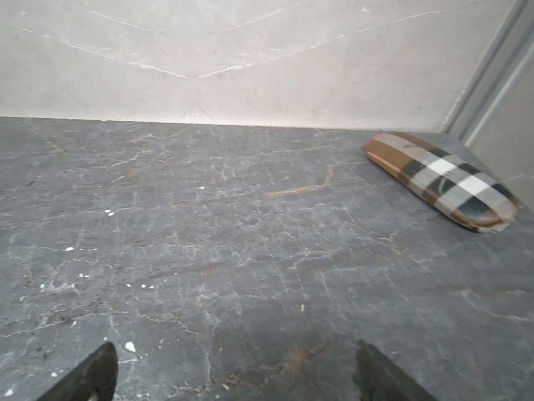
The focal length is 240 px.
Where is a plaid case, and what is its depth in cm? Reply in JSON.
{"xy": [438, 179], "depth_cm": 25.9}
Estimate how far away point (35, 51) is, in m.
0.391
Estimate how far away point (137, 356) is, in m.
0.173
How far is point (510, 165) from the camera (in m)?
0.334
